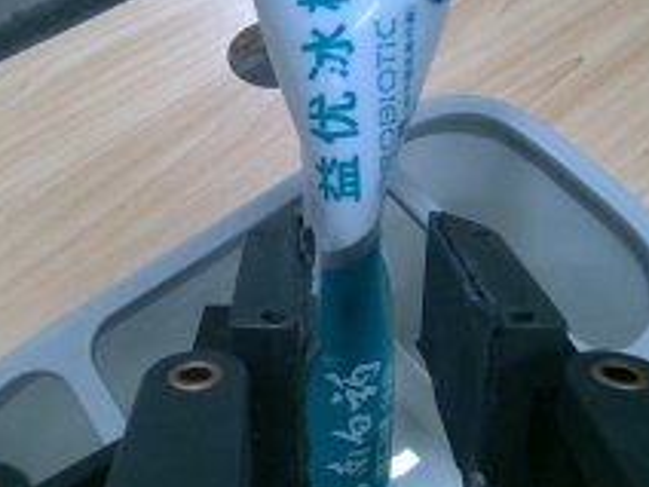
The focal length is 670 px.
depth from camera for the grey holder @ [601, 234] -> 150 millimetres
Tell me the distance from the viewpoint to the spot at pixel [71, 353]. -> 129 millimetres
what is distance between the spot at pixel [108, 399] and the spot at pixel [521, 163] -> 106 millimetres
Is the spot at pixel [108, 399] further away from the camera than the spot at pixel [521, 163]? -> No
